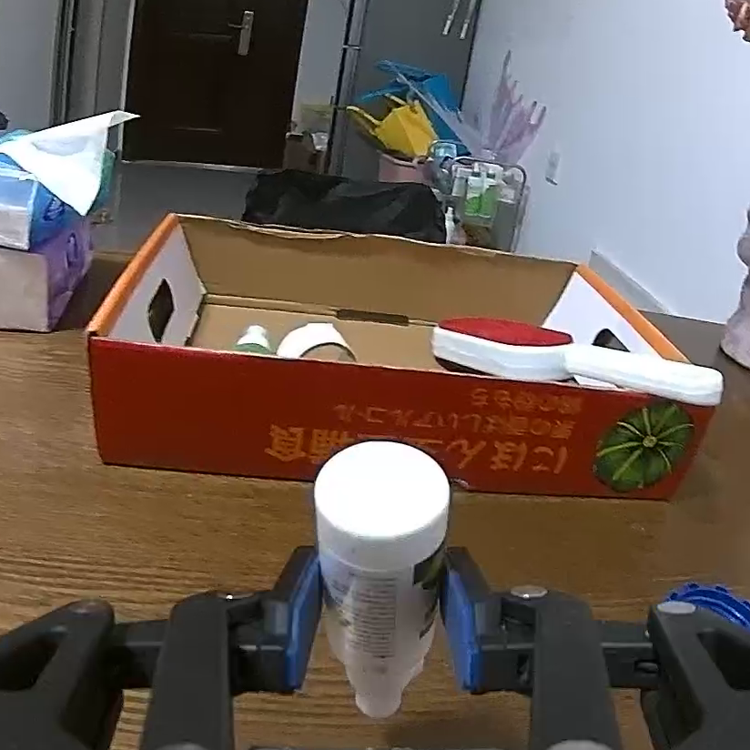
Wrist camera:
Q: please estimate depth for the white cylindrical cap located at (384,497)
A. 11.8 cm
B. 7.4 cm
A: A.
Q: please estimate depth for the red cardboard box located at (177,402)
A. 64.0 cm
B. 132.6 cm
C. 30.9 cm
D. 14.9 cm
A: C.
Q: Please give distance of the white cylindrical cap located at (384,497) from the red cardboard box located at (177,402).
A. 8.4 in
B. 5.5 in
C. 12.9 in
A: A.
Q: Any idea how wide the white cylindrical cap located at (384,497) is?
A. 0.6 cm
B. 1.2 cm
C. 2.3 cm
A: C.
